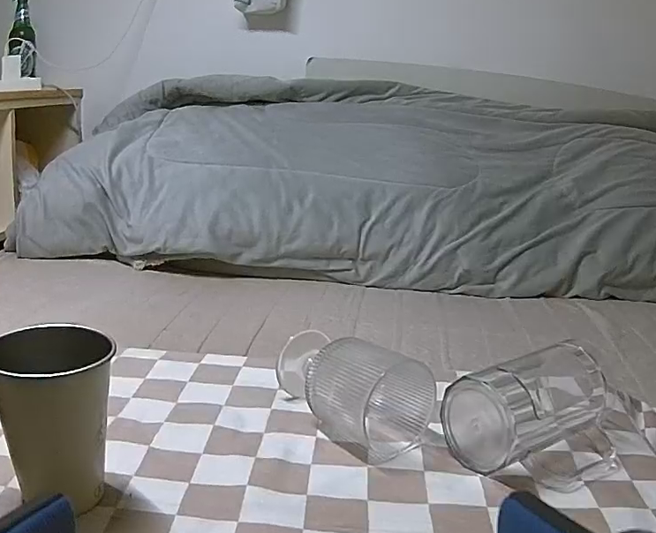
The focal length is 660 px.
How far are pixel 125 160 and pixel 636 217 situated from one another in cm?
99.4

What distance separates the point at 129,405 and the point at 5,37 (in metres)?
1.41

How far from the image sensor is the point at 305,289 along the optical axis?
1.15m

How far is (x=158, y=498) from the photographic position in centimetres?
39.7

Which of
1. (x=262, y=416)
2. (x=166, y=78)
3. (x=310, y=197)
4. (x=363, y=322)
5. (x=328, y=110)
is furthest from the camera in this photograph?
(x=166, y=78)

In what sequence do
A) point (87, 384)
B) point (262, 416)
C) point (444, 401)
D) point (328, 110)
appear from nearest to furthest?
point (87, 384)
point (444, 401)
point (262, 416)
point (328, 110)

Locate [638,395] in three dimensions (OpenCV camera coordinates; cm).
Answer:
(39.9, 15.6, 76.1)

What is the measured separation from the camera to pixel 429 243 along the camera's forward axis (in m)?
1.17

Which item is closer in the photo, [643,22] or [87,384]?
[87,384]

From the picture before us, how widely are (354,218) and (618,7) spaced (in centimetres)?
90.9

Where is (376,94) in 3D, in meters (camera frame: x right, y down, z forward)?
(0.111, -0.389, 1.450)

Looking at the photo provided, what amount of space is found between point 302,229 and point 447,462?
75.3cm

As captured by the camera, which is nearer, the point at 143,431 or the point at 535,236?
the point at 143,431

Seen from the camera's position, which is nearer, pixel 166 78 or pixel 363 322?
pixel 363 322

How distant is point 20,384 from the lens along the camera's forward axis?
1.077ft

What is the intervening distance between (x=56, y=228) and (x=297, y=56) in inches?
27.71

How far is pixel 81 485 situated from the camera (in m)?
0.37

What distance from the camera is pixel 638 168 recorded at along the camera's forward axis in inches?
50.27

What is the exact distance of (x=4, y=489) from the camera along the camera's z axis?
383mm

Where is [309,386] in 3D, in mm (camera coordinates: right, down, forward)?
(-14, 91, 495)

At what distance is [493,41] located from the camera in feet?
4.83

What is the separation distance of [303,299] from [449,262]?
28.0cm

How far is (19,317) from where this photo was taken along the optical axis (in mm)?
880
